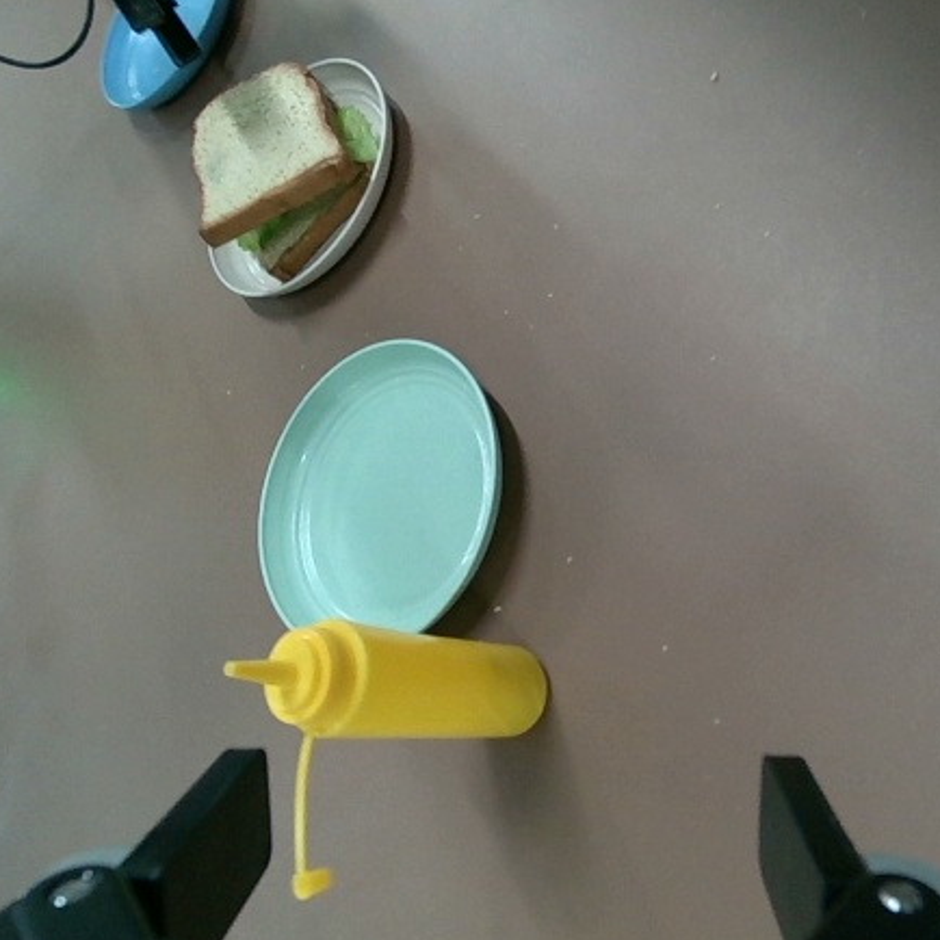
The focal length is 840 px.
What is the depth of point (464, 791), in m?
0.45
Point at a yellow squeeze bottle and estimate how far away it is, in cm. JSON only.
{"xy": [338, 679], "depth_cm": 32.5}
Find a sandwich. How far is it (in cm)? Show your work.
Pixel: (280, 154)
Endpoints: (210, 245), (328, 98)
Apparent span = sqrt((328 - 210)^2 + (245 - 98)^2) = 189 px
True span ≈ 14.1 cm
Depth = focal length * true span / apparent span = 840 * 14.1 / 189 = 62.7 cm
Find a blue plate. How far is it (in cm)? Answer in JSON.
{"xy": [141, 79], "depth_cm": 85.6}
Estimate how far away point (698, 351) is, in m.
0.44
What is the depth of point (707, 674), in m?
0.40
